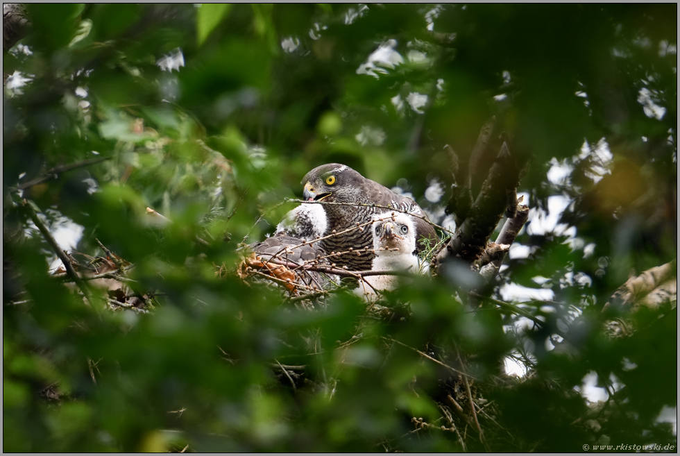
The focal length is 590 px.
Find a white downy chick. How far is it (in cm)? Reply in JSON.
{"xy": [391, 252], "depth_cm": 153.4}
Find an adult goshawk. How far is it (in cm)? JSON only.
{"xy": [350, 214], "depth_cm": 181.8}
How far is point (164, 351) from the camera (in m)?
0.48
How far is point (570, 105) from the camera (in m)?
0.43
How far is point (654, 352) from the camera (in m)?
0.47
